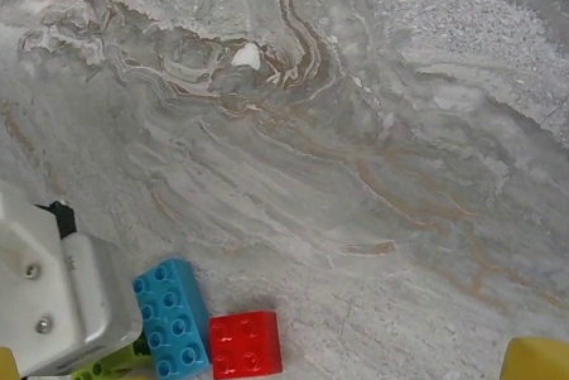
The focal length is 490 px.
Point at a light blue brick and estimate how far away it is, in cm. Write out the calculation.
Pixel: (168, 293)
Opposite edges: (159, 265), (192, 376)
Size in the image = √((192 − 159)² + (376 − 265)²) = 116 px
Real size ≈ 6.3 cm
Distance from the camera = focal length × real size ÷ size in the image = 490 × 6.3 ÷ 116 = 26.6 cm
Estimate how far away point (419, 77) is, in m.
0.273
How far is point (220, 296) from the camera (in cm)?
28.5
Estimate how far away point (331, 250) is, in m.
0.267
